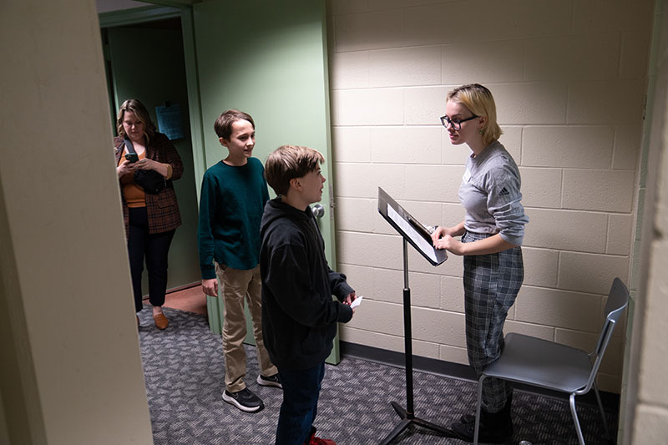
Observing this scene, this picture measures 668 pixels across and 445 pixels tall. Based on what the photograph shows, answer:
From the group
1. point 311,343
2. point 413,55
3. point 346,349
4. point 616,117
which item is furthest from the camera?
point 346,349

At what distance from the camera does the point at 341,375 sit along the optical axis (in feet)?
9.90

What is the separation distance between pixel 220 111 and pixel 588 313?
234 centimetres

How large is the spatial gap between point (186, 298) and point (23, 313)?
12.5ft

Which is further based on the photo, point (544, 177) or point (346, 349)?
point (346, 349)

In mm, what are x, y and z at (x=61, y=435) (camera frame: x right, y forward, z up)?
(-407, 773, -318)

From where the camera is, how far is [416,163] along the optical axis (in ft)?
9.14

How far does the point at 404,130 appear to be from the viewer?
279cm

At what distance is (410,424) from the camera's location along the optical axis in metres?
2.47

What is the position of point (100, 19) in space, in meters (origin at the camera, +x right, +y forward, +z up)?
(-1.73, 3.83, 1.50)

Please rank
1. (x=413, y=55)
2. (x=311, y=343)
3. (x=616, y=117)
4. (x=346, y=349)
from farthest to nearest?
(x=346, y=349) > (x=413, y=55) > (x=616, y=117) > (x=311, y=343)

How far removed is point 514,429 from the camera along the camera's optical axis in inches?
96.2

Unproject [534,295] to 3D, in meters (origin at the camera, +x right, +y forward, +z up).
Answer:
(1.02, 2.62, -0.37)

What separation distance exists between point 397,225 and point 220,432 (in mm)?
1388

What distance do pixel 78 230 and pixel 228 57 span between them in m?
2.54

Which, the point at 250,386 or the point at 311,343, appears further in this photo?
the point at 250,386

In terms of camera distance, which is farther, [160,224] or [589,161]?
[160,224]

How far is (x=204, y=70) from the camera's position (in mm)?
3193

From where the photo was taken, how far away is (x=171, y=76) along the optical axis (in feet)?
14.3

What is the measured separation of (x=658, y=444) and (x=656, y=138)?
0.76 feet

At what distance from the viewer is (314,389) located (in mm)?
1944

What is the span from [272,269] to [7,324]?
106 centimetres

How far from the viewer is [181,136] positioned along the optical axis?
14.4ft
